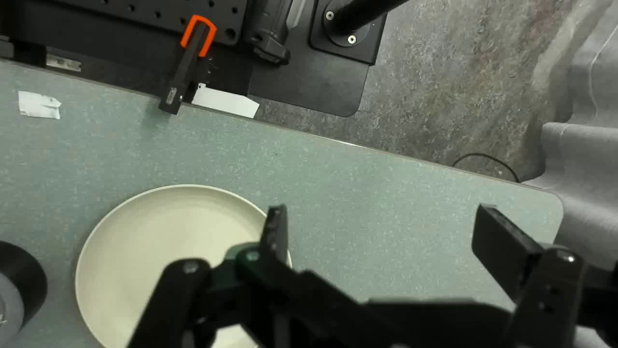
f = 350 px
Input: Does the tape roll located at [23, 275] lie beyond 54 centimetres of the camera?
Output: No
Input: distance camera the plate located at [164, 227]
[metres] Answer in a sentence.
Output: From the viewpoint of this photo, the plate located at [164, 227] is 0.443 metres away.
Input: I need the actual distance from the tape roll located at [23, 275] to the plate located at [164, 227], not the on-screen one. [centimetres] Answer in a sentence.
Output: Measured point to point, the tape roll located at [23, 275] and the plate located at [164, 227] are 15.3 centimetres apart.
